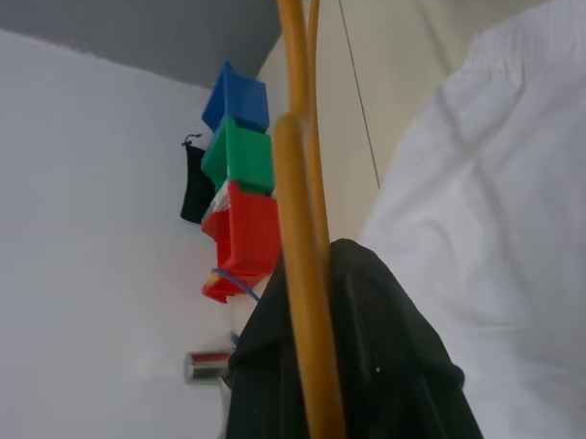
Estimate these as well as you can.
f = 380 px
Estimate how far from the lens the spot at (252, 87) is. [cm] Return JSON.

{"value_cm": 67.3}

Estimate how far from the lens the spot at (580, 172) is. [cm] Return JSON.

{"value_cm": 18.6}

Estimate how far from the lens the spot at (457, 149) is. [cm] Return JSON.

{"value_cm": 24.8}

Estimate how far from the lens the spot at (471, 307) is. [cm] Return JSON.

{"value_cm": 23.3}

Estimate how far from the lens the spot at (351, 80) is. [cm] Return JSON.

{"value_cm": 42.1}

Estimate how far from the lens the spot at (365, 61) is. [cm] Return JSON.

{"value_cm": 39.9}

